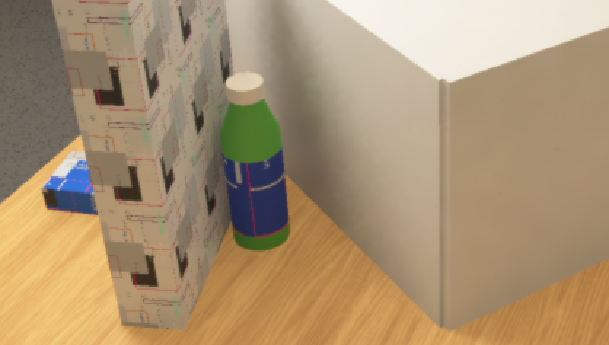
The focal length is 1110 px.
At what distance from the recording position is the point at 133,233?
2.721 feet

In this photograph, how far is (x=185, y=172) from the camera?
85.6cm

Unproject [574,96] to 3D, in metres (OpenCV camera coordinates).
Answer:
(0.196, -0.055, 0.796)

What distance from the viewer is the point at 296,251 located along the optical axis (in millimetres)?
950

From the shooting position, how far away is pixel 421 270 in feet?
2.796

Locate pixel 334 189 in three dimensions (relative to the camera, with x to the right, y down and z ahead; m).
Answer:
(0.026, 0.015, 0.955)

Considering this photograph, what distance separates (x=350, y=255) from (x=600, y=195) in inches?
8.44

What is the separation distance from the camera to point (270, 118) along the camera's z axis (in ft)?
2.955

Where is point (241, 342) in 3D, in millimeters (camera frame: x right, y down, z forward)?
(-49, 131, 861)

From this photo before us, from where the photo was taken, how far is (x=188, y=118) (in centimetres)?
85.6

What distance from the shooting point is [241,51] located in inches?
41.22

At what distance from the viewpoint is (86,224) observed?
1.004m

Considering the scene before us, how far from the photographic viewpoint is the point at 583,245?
88.6 cm
